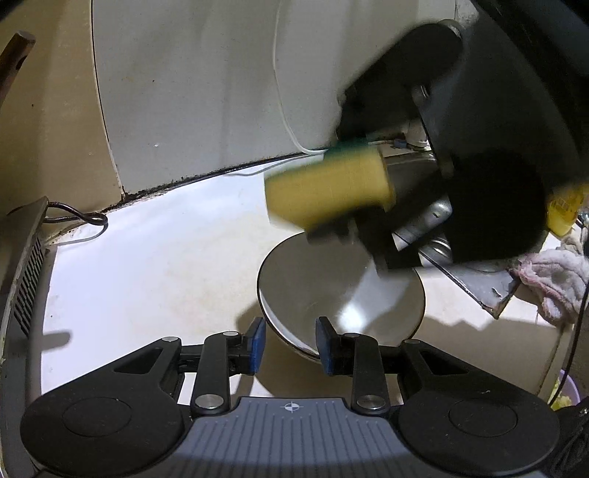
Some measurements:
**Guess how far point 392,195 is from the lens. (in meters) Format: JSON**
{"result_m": 0.138}

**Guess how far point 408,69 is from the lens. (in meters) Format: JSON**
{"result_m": 0.116}

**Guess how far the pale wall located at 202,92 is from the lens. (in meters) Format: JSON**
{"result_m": 0.337}

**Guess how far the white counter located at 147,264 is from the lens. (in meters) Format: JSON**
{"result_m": 0.278}

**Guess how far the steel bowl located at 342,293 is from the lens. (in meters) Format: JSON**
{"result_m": 0.202}

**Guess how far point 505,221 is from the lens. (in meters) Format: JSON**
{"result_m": 0.085}

